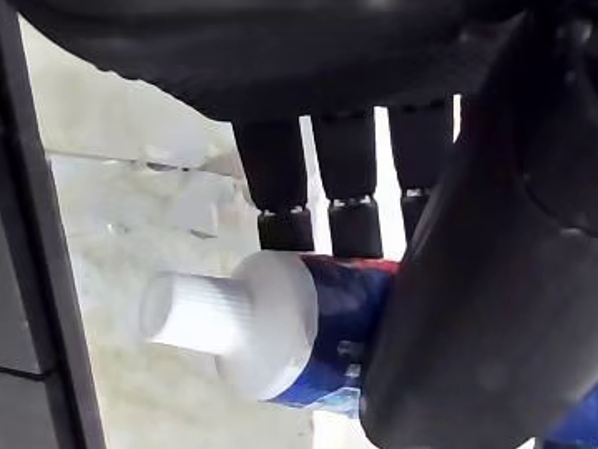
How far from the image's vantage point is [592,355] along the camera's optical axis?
55mm

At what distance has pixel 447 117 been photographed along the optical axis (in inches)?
4.50

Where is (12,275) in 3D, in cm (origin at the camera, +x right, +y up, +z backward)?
(-16.5, -3.2, -32.7)

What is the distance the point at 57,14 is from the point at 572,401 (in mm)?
76

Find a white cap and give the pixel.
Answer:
(210, 321)

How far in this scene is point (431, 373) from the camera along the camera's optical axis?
0.066 meters

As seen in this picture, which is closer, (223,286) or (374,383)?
(374,383)

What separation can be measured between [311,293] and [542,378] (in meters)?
0.050

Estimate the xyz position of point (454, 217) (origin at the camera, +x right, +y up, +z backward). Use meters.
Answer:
(0.018, 0.001, -0.057)

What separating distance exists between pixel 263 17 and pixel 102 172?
0.251m

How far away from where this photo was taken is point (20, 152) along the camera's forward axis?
0.988 ft

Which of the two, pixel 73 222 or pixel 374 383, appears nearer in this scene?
pixel 374 383

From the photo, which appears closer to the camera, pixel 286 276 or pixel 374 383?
pixel 374 383

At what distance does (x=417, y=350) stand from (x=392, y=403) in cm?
1.2

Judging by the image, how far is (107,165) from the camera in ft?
0.927

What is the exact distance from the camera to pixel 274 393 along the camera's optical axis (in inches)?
3.89

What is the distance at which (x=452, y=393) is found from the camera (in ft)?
0.215

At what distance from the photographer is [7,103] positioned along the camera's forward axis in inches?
11.62
